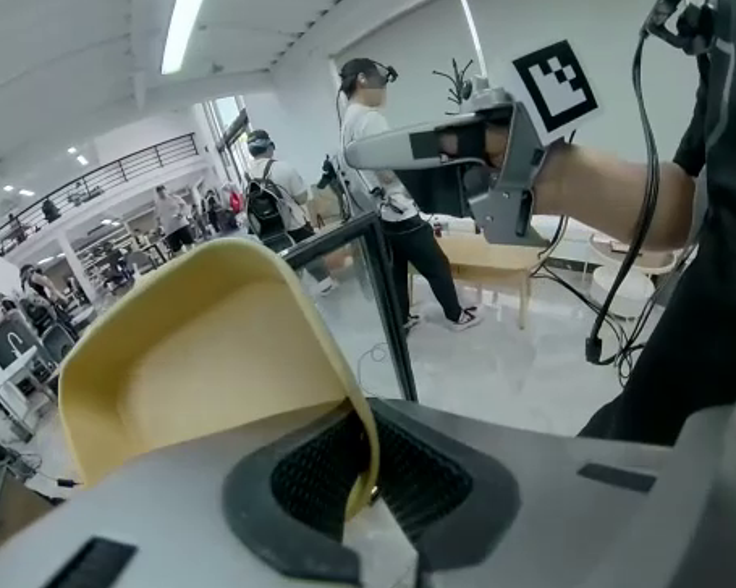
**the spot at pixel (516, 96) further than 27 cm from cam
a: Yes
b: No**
b

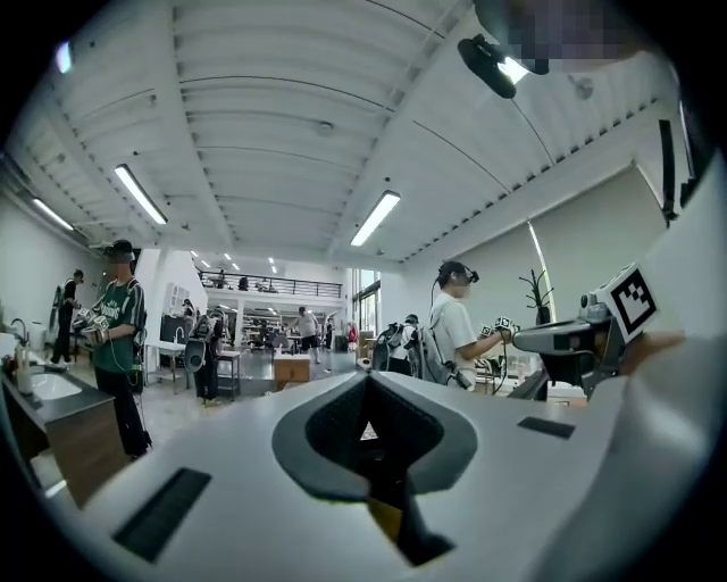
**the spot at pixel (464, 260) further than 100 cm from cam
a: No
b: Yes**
b

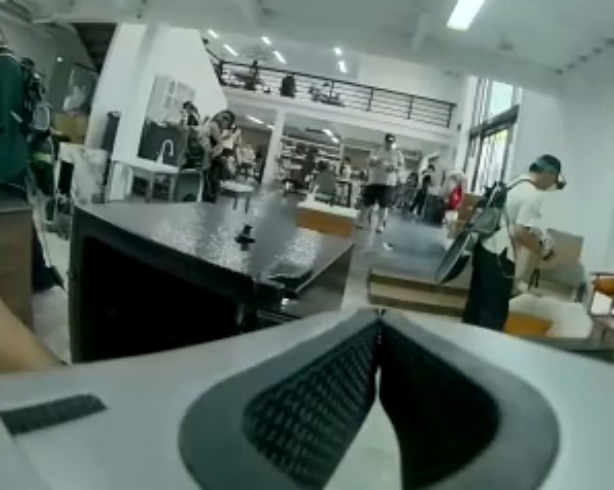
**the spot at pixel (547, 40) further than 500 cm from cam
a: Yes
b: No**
b

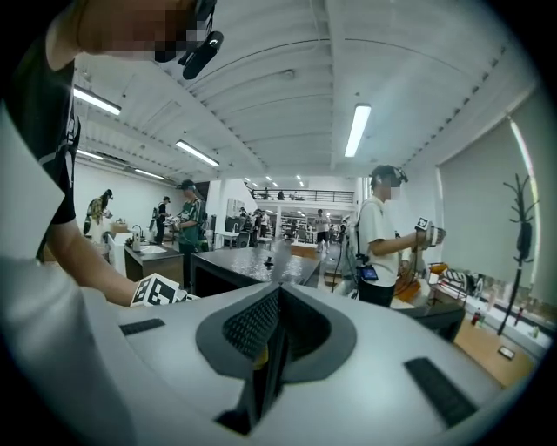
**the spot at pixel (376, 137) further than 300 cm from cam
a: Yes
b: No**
b

